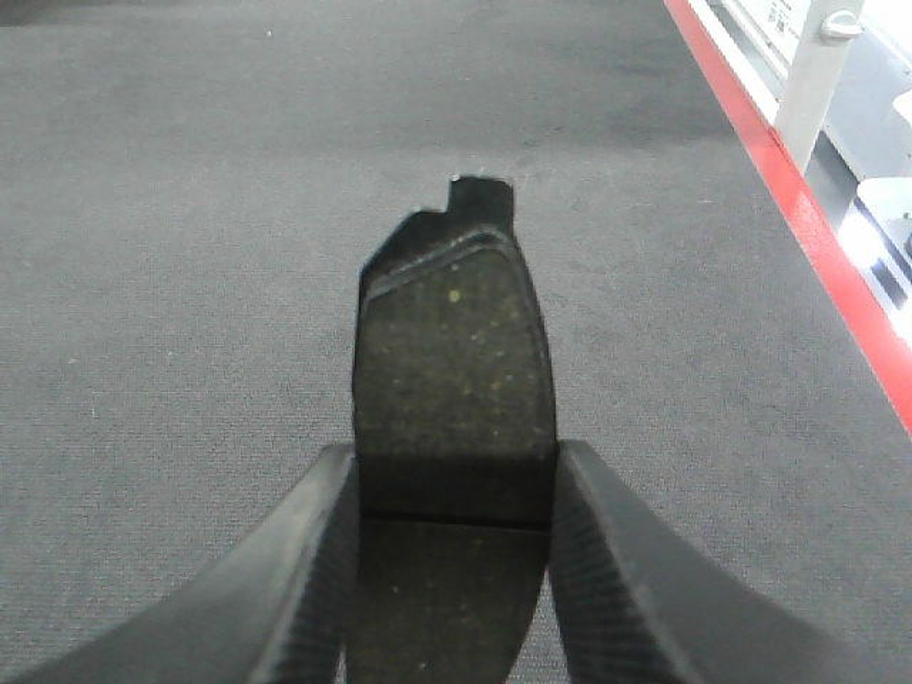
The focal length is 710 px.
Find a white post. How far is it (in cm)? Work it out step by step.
Position in the image: (831, 24)
Endpoints: (788, 71), (834, 86)
Size in pixels = √((834 − 788)² + (86 − 71)²) = 48 px
True size ≈ 3.9 cm
Distance = focal length × true size ÷ size in pixels = 710 × 3.9 ÷ 48 = 57.7 cm
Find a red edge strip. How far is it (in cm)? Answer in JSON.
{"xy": [888, 355], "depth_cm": 42.6}
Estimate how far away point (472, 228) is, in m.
0.119
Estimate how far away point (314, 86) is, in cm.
71.0
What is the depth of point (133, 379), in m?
0.418
